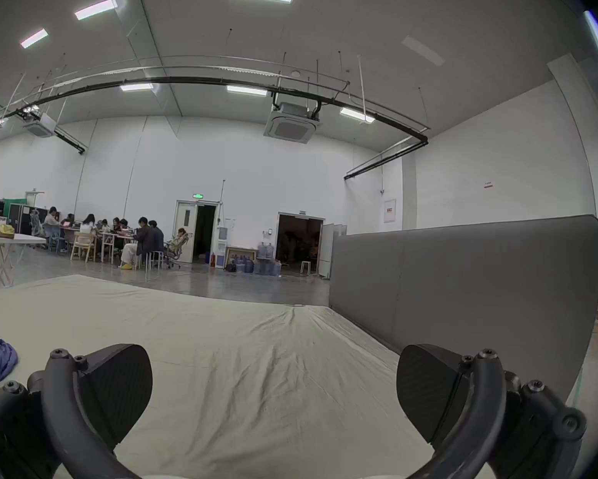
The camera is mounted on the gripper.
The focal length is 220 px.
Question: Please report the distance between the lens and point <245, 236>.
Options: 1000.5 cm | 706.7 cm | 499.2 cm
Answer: 706.7 cm

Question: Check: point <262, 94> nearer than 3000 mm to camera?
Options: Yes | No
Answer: No

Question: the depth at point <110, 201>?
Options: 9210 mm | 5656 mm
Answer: 5656 mm

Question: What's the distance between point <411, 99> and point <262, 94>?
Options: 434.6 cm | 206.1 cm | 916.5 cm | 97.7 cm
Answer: 434.6 cm

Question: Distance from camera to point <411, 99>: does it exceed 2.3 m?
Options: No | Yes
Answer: Yes

